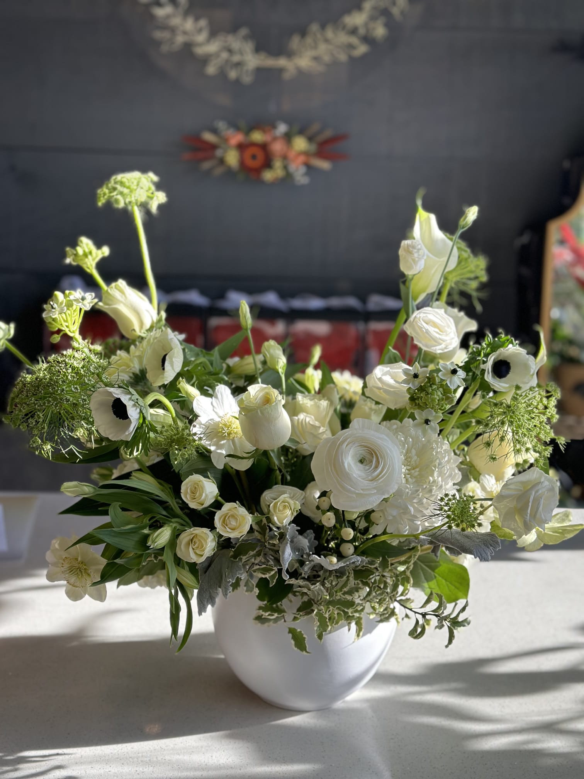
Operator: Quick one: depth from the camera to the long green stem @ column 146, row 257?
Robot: 1.222 m
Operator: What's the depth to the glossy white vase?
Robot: 1.140 m
